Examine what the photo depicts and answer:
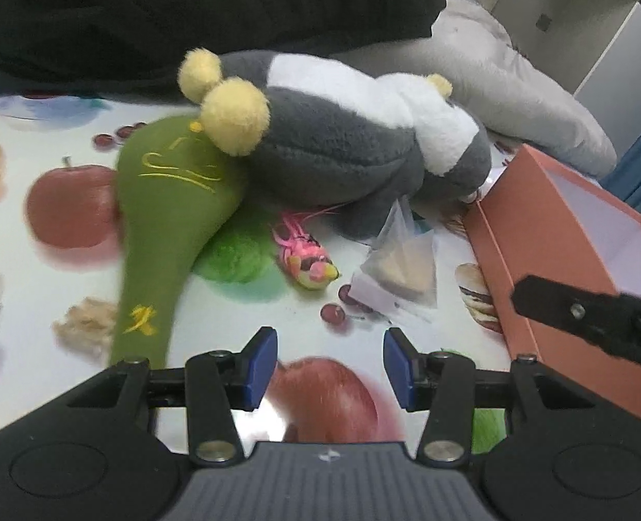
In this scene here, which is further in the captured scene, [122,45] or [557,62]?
[557,62]

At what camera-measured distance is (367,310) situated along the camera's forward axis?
288mm

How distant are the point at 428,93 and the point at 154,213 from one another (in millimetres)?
268

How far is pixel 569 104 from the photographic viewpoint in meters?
0.875

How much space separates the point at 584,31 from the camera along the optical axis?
53.69 inches

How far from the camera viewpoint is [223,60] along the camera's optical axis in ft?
0.957

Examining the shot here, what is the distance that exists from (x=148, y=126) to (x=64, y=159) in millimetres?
86

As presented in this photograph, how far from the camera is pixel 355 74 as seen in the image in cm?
29.9

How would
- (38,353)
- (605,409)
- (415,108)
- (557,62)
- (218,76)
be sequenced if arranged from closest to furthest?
(605,409)
(38,353)
(218,76)
(415,108)
(557,62)

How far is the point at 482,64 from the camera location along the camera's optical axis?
521mm

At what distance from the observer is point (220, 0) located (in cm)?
31.7

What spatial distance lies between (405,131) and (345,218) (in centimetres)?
9.1

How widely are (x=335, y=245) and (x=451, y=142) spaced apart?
143 mm

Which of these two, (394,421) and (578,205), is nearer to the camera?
(394,421)

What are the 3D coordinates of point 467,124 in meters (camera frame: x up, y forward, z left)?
(0.132, 0.341, -0.143)

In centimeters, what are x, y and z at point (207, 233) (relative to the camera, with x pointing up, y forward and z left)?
(1.7, 23.9, 7.2)

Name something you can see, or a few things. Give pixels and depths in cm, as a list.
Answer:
- grey plush penguin [347,139]: 25.1 cm

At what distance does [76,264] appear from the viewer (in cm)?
21.6
